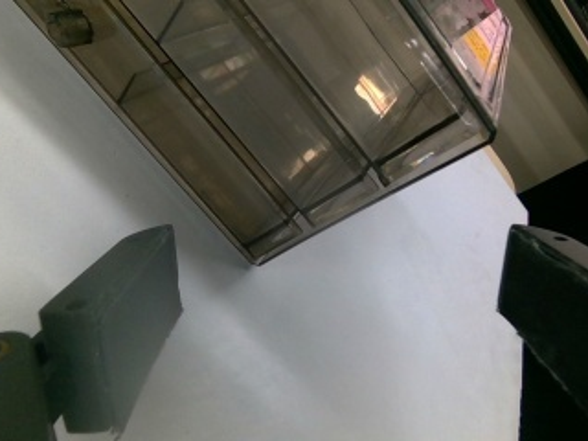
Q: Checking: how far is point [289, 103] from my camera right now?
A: About 11.7 centimetres
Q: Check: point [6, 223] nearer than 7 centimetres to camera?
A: Nope
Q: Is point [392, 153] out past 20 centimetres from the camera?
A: Nope
